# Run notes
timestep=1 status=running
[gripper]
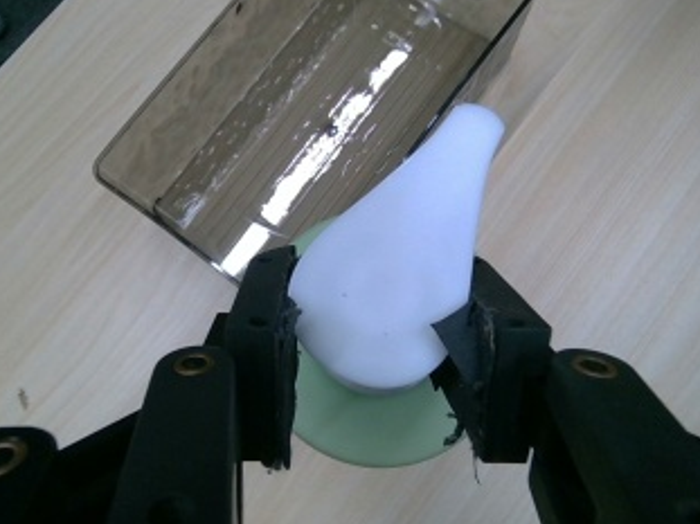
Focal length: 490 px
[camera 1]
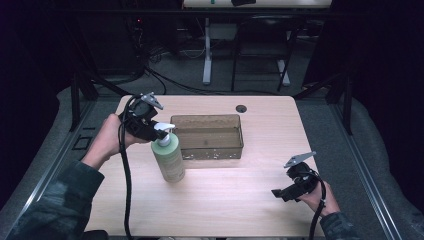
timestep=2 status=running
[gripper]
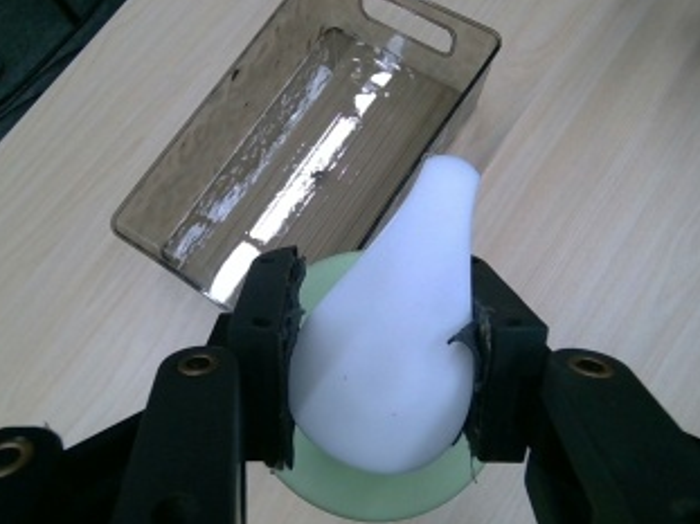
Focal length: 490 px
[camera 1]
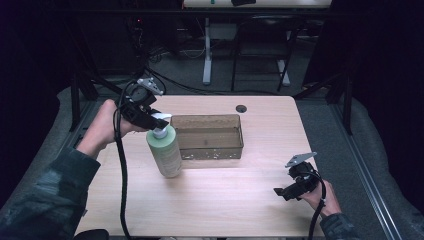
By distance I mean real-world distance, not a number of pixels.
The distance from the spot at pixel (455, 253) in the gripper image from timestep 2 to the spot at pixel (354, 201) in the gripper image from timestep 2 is 312 mm.
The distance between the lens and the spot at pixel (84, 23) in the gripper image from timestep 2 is 1241 mm.
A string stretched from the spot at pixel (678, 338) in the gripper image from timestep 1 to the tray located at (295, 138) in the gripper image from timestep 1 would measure 288 mm.
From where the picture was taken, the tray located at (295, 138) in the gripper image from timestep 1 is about 365 mm away.
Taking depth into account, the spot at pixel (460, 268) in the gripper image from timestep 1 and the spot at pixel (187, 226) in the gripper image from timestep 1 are 300 mm apart.
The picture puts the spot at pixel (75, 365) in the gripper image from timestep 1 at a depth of 337 mm.
